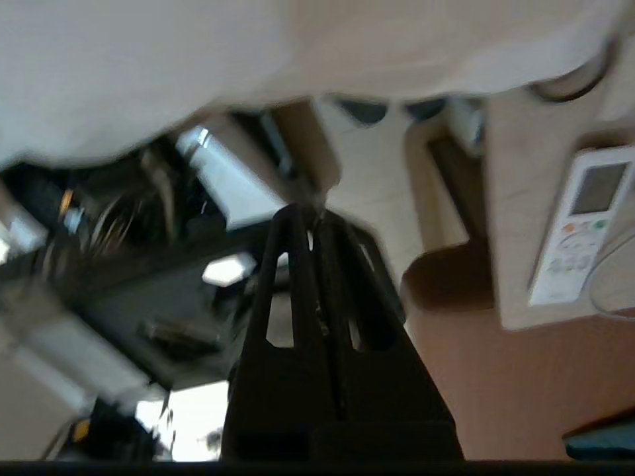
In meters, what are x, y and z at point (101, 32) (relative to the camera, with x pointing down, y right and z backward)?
(-0.083, -0.087, -0.165)

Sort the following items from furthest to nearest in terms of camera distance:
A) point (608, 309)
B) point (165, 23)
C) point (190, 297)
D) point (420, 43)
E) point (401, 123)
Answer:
1. point (401, 123)
2. point (608, 309)
3. point (190, 297)
4. point (420, 43)
5. point (165, 23)

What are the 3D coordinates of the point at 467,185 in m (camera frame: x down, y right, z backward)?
(-0.104, 0.295, -0.870)

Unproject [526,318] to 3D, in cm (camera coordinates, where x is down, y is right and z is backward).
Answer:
(10.5, 27.0, -57.7)

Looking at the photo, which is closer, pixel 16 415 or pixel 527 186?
pixel 16 415

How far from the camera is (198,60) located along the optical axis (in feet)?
0.600

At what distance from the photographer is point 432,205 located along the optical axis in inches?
48.76

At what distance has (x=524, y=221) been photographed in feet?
1.515

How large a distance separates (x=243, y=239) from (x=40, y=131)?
14.3cm

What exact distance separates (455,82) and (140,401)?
0.391m

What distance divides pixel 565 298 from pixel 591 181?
0.601 feet

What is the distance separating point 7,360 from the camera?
0.345m

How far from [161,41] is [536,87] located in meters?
0.295

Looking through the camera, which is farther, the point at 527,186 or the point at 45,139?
the point at 527,186

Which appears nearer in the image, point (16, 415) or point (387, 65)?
point (387, 65)

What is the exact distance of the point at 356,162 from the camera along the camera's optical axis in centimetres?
112.7

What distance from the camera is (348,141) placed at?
42.52 inches

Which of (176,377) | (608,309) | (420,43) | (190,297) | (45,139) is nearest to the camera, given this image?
(420,43)

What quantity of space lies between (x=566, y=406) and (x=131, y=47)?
85.2 cm

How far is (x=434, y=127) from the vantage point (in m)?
1.015

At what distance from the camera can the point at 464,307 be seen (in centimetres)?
70.9

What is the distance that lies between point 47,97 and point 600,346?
2.390 ft

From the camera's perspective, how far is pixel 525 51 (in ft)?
0.751
